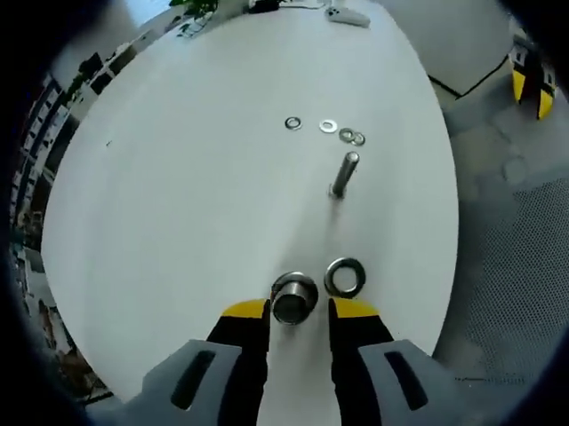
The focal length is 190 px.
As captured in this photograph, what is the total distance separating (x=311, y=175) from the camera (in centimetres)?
18.1

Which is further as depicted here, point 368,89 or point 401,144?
point 368,89

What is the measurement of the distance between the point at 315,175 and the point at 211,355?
0.168 metres

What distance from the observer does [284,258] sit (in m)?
0.162

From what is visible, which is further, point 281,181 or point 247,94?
point 247,94

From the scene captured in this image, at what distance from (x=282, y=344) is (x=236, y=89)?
32.3 cm

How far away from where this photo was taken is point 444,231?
0.533 ft

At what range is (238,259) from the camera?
0.532 ft

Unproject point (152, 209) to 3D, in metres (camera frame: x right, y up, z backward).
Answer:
(-0.171, 0.009, -0.177)

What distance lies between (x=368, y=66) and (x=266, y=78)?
0.187 m

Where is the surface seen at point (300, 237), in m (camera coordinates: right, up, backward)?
(0.004, -0.019, -0.166)

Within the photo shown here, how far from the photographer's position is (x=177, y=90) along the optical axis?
0.237m

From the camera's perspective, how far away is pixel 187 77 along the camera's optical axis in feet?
0.812

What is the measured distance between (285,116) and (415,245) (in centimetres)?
20.3

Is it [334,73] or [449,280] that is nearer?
[449,280]

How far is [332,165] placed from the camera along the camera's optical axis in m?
0.184

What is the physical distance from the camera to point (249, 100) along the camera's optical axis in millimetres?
213

